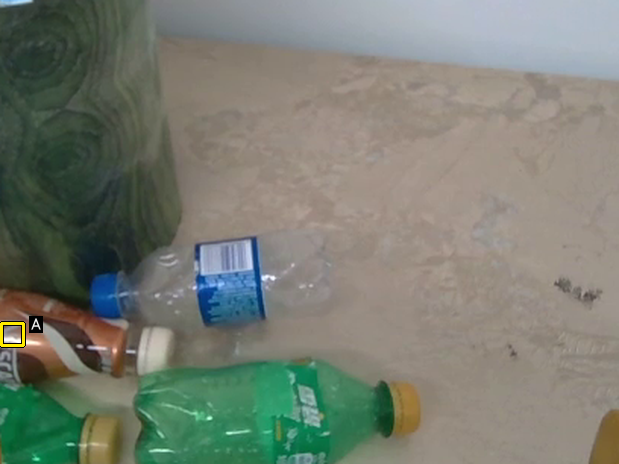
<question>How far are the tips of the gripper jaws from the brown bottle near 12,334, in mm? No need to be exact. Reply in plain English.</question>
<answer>Distance from the fingertips to the brown bottle near 12,334: 312mm.</answer>
